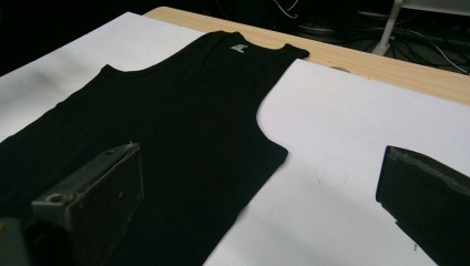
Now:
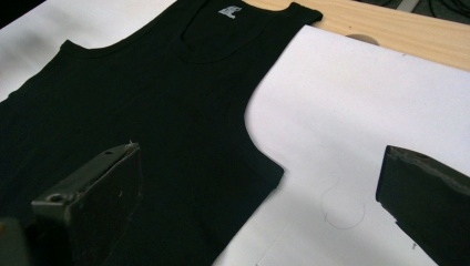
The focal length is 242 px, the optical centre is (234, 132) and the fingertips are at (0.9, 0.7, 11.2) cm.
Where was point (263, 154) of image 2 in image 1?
[272, 141]
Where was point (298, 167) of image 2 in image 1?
[298, 150]
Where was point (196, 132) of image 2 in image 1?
[220, 128]
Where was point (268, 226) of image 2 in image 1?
[279, 188]
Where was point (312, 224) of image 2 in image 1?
[310, 185]
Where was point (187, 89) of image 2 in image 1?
[210, 100]
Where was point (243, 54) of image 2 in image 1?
[251, 77]
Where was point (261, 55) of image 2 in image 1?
[265, 78]
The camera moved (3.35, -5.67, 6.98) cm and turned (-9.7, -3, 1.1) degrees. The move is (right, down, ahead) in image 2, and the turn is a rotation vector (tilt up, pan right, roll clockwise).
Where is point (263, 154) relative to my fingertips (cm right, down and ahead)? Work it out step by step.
In image 1: (272, 141)
Lens distortion: small
Without the rotation = (272, 141) rotated by (9.7, 3, -1.1) degrees = (285, 99)
Parallax in y = 99 - 154 = -55 px
Pixels from centre = 99 - 132 = -33 px
Depth = (focal length · move down - pixels from centre · move ahead) / parallax = (242 · (-5.67) - (-33) · 6.98) / (-55) = (-1372.14 - (-230.34)) / (-55) = -1141.8 / (-55) = 20.8 cm
Right of the camera = (x - centre x) · depth / focal length = (263 - 234) · 20.8 / 242 = 2.5 cm
Down from the camera = (y - centre y) · depth / focal length = (154 - 132) · 20.8 / 242 = 1.9 cm
From the fingertips = (right, down, depth) - fingertips = (2.5, 1.9, 20.8) - (0.9, 0.7, 11.2) = (1.6, 1.2, 9.6) cm
Between the fingers? no
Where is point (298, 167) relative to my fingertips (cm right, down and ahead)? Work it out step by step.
In image 1: (298, 150)
Lens distortion: small
Without the rotation = (298, 150) rotated by (9.7, 3, -1.1) degrees = (312, 107)
Parallax in y = 107 - 167 = -60 px
Pixels from centre = 107 - 132 = -25 px
Depth = (focal length · move down - pixels from centre · move ahead) / parallax = (242 · (-5.67) - (-25) · 6.98) / (-60) = (-1372.14 - (-174.5)) / (-60) = -1197.64 / (-60) = 20.0 cm
Right of the camera = (x - centre x) · depth / focal length = (298 - 234) · 20.0 / 242 = 5.3 cm
Down from the camera = (y - centre y) · depth / focal length = (167 - 132) · 20.0 / 242 = 2.9 cm
From the fingertips = (right, down, depth) - fingertips = (5.3, 2.9, 20.0) - (0.9, 0.7, 11.2) = (4.4, 2.2, 8.8) cm
Between the fingers? no
